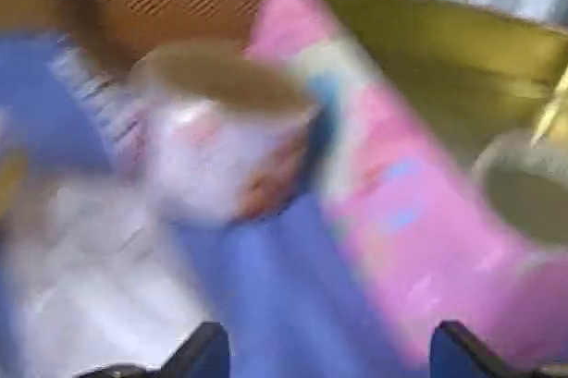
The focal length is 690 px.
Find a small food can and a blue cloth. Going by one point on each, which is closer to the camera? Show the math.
Small food can: pixel (228, 124), depth ≈ 28.7 cm
Blue cloth: pixel (311, 349), depth ≈ 25.5 cm
Depths: 25.5 < 28.7
Closer to the camera: blue cloth
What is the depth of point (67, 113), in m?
0.353
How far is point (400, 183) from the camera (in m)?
0.295
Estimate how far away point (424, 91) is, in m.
0.532
